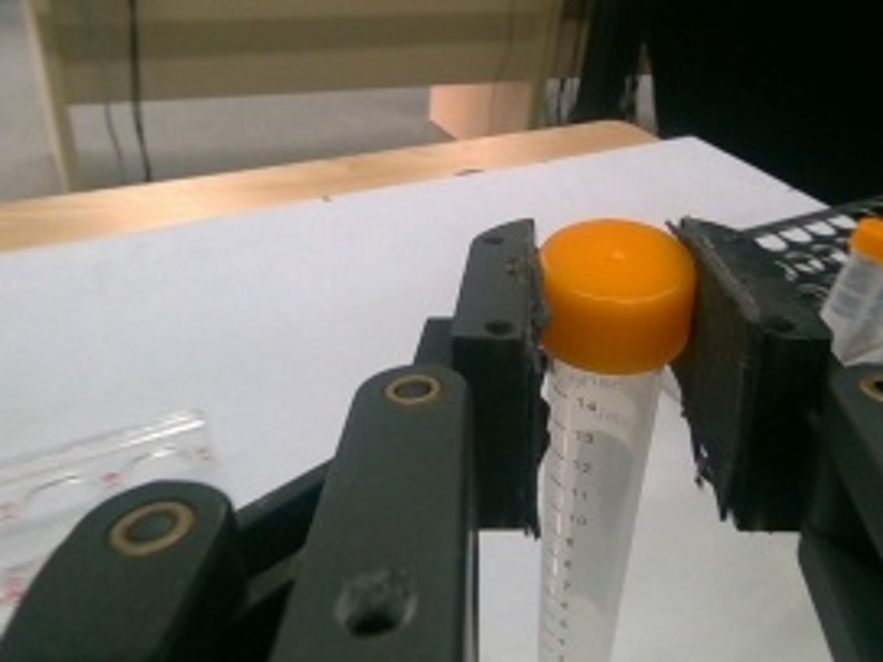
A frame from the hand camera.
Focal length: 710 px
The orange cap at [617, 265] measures 0.8 inches across.
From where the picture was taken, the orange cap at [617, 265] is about 3.8 inches away.
